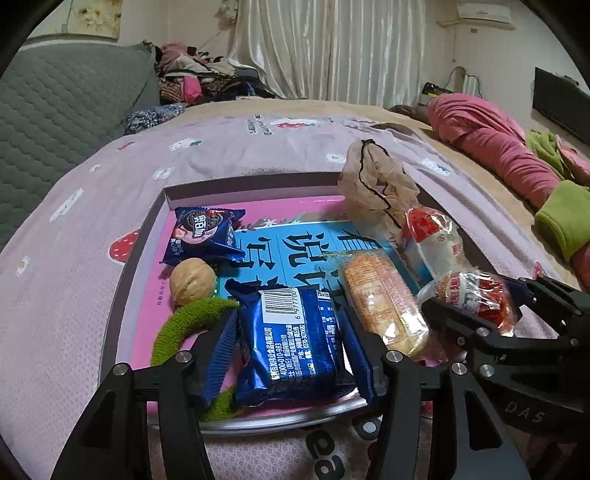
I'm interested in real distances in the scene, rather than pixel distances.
The distance from the point at (x=162, y=244) to the point at (x=141, y=103) is 46.7 inches.
The z-distance from the camera to the point at (x=304, y=83) is 74.1 inches.
The point at (x=313, y=201) is at a depth of 9.8 inches.
The distance from the camera to the point at (x=405, y=419) comes out to 1.8 inches.
The distance between the lens and the point at (x=165, y=317) is 5.6 inches.
The range offset of the point at (x=141, y=103) beyond the point at (x=162, y=244) is 24.1 inches.
The camera is separated from the point at (x=366, y=74) by 73.2 inches.
Going straight from the point at (x=313, y=201) to the point at (x=165, y=317) covers 7.5 inches.
